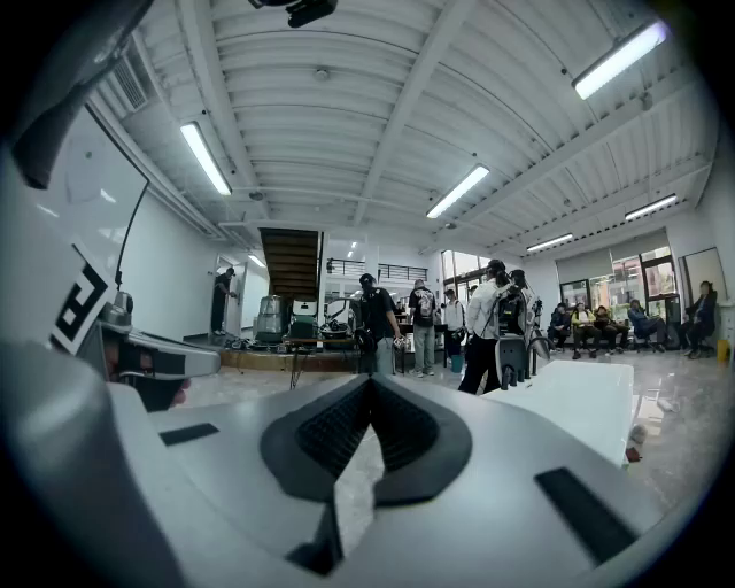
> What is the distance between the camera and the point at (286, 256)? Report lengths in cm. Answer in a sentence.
The point at (286, 256) appears at a camera distance of 401.8 cm.
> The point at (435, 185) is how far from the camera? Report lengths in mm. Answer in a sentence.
From the lens, the point at (435, 185) is about 2313 mm away.
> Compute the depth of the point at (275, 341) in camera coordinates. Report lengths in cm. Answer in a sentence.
From the lens, the point at (275, 341) is about 357.8 cm away.
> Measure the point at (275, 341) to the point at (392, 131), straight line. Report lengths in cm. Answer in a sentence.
A straight line from the point at (275, 341) to the point at (392, 131) would be 425.8 cm long.
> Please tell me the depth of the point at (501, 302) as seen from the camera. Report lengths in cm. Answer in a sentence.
The range from the camera to the point at (501, 302) is 122.5 cm.
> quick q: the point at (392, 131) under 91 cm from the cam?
No
